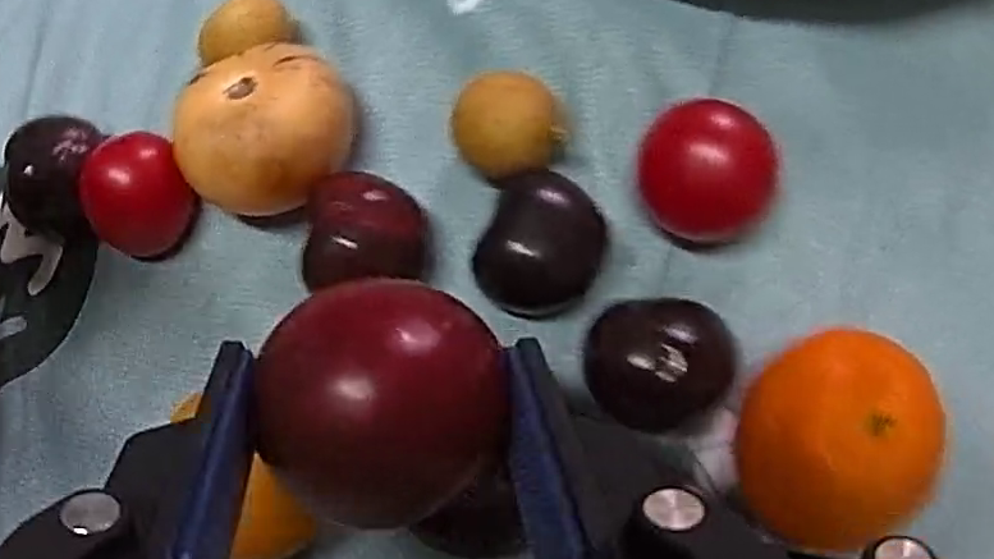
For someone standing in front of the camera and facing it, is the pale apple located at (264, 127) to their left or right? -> right
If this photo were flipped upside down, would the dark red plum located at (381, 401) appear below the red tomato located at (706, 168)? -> no
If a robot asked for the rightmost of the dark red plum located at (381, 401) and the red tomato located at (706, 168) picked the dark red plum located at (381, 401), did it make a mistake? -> yes
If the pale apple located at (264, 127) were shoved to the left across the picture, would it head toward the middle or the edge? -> the edge
